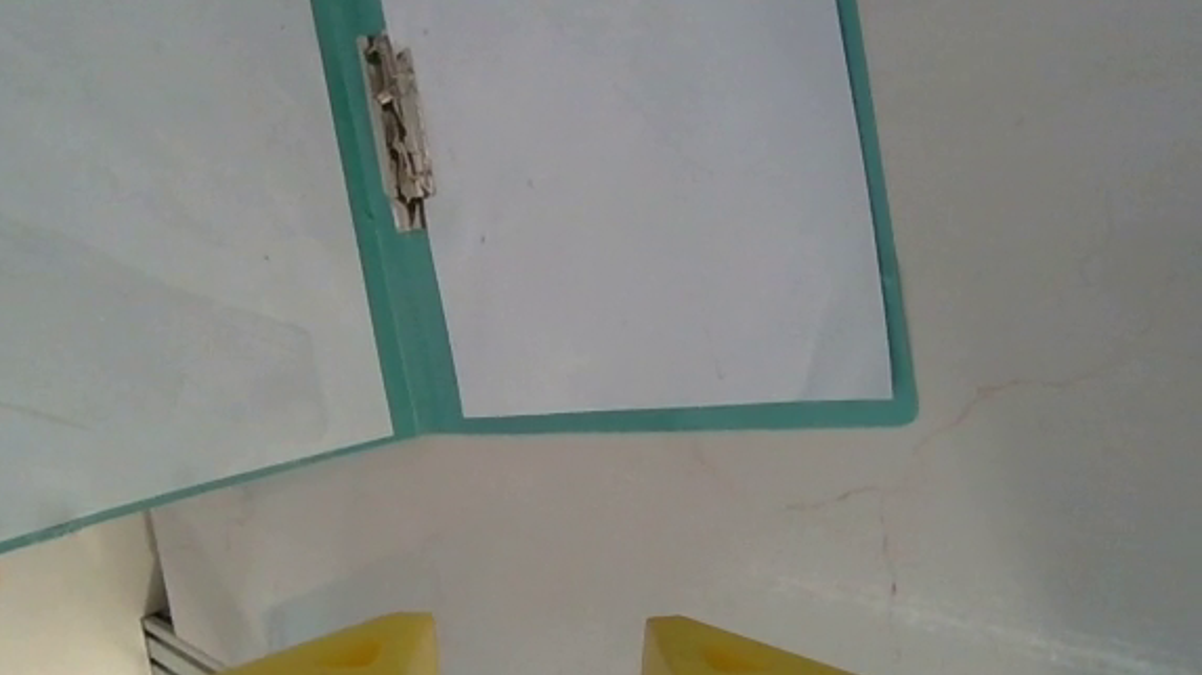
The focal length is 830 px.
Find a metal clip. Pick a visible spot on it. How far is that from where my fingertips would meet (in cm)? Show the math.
Where the fingertips would meet: at (540, 651), depth ≈ 9.4 cm
Metal clip: at (395, 103), depth ≈ 39.8 cm
Ahead = object depth - fingertip depth = 39.8 - 9.4 = 30.4 cm
Right of the fingertips ≈ -6.6 cm
Down from the fingertips ≈ -15.6 cm
Straight-line distance = √(ahead² + right² + down²) = √(30.4² + (-6.6)² + (-15.6)²) = 34.8 cm
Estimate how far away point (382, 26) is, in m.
0.397
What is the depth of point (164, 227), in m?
0.376
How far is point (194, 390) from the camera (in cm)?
38.5
